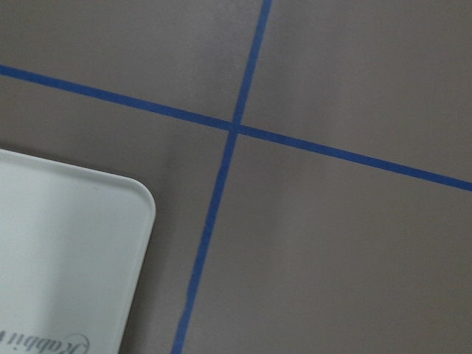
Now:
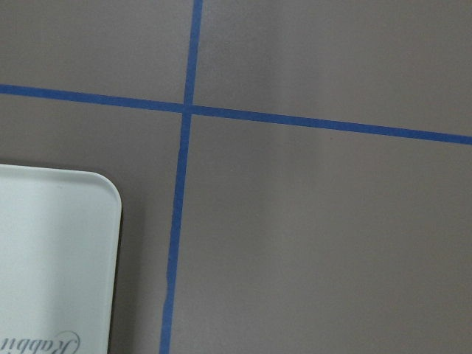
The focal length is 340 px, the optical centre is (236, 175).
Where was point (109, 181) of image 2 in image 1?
[147, 189]
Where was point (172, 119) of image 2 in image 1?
[219, 135]
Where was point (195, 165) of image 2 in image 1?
[233, 185]
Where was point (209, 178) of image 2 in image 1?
[244, 200]
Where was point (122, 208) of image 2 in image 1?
[156, 217]
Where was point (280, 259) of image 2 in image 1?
[302, 294]
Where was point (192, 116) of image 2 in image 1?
[238, 135]
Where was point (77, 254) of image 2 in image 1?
[101, 256]
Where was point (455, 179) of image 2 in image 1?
out of view
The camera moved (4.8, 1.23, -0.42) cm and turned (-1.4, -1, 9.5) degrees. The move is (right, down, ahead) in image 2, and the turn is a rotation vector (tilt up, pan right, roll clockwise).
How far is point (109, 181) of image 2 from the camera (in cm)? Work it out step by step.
In image 1: (147, 189)
Lens distortion: small
Without the rotation = (147, 189) rotated by (1.4, 1, -9.5) degrees = (156, 195)
Disparity in x = 156 - 109 = 47 px
Pixels from centre = 156 - 236 = -80 px
Depth = (focal length * move right - pixels from centre * move ahead) / disparity = (340 * 4.8 - (-80) * (-0.42)) / 47 = (1632 - 33.6) / 47 = 1598.4 / 47 = 34.0 cm
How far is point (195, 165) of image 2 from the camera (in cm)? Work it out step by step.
In image 1: (233, 185)
Lens distortion: small
Without the rotation = (233, 185) rotated by (1.4, 1, -9.5) degrees = (240, 177)
Disparity in x = 240 - 195 = 45 px
Pixels from centre = 240 - 236 = 4 px
Depth = (focal length * move right - pixels from centre * move ahead) / disparity = (340 * 4.8 - 4 * (-0.42)) / 45 = (1632 - (-1.68)) / 45 = 1633.68 / 45 = 36.3 cm
